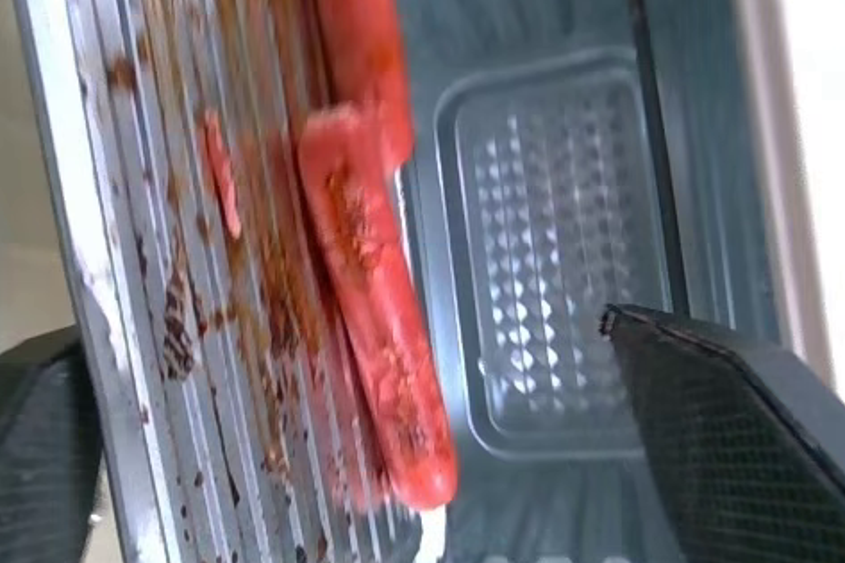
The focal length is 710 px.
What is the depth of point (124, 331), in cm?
8.5
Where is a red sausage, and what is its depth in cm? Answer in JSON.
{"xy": [342, 174], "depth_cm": 15.9}
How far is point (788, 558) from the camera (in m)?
0.064
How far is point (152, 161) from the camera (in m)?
0.101
